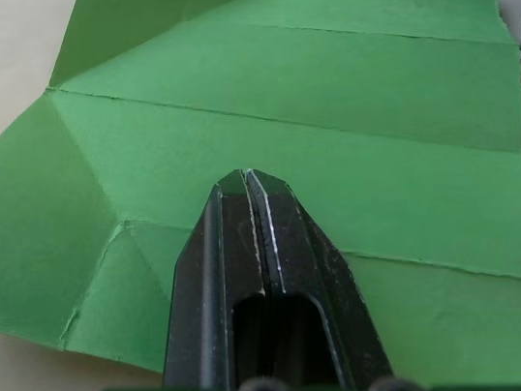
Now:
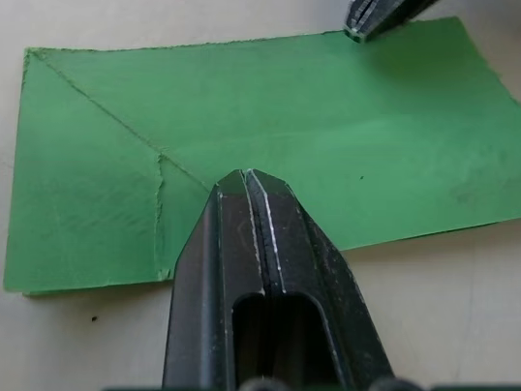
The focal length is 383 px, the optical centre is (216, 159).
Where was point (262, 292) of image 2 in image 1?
on the gripper
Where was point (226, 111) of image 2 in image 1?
hidden
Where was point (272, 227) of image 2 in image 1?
on the gripper
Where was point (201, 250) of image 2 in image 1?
on the gripper
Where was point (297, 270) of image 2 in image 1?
on the gripper
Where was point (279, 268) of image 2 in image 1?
on the gripper
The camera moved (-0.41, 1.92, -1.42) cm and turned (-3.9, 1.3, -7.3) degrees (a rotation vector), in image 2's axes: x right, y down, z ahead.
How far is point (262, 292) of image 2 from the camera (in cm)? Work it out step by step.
Match in image 1: it moves with the camera, so can't triangulate
Depth ≈ 5.8 cm
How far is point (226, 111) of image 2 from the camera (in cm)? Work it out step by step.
Match in image 1: hidden, so can't triangulate
Depth ≈ 11.1 cm
